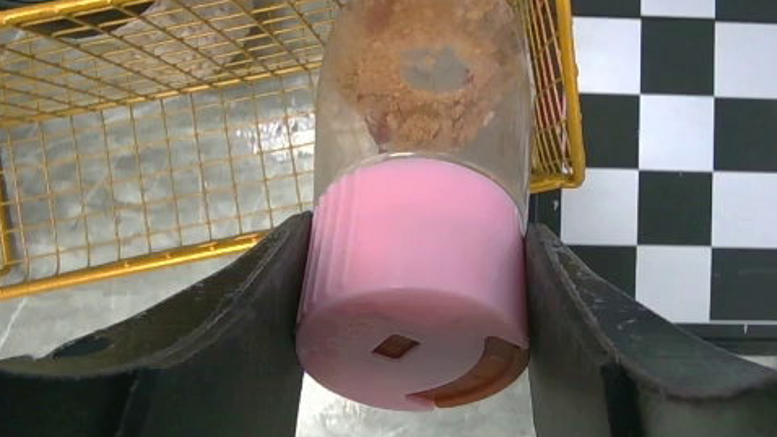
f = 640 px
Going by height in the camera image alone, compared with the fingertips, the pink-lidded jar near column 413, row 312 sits lower.
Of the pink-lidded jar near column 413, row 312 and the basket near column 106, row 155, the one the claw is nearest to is the pink-lidded jar.
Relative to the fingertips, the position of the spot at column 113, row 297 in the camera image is lower.
